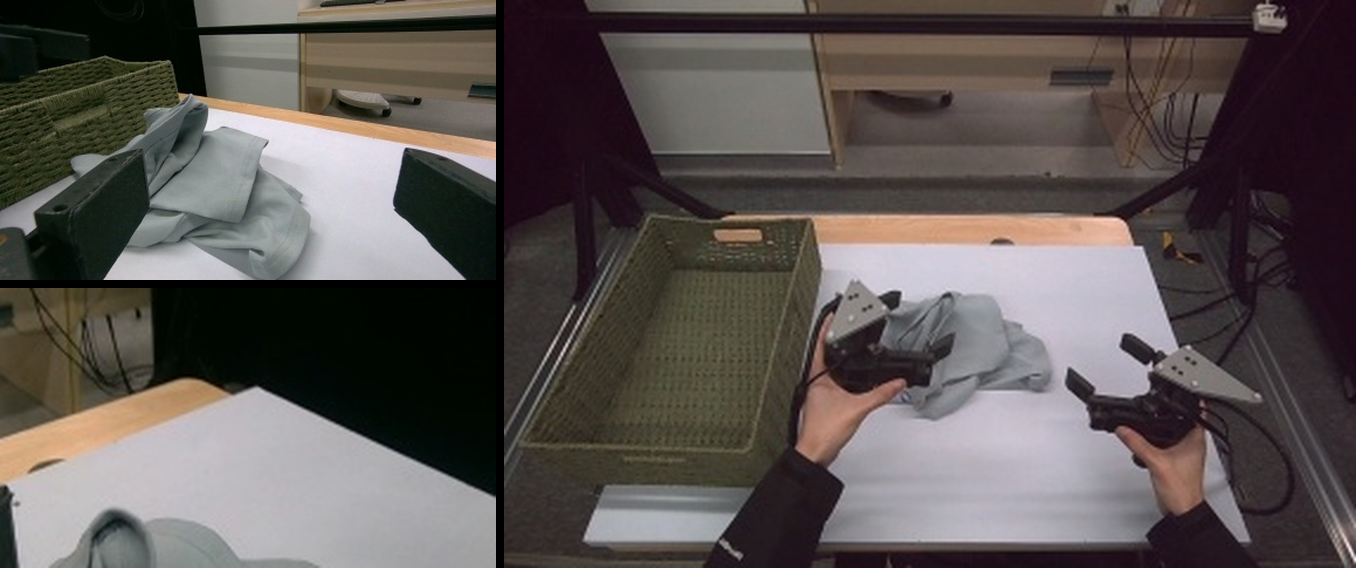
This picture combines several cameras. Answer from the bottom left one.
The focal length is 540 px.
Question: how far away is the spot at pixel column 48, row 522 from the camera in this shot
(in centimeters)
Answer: 37.0

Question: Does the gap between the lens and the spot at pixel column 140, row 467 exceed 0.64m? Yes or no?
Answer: no

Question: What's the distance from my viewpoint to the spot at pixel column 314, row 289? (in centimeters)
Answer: 107.1

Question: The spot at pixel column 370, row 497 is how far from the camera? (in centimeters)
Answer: 44.9

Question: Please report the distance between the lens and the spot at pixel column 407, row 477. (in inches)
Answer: 19.0

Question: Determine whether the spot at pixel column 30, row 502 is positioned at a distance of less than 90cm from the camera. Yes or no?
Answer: yes

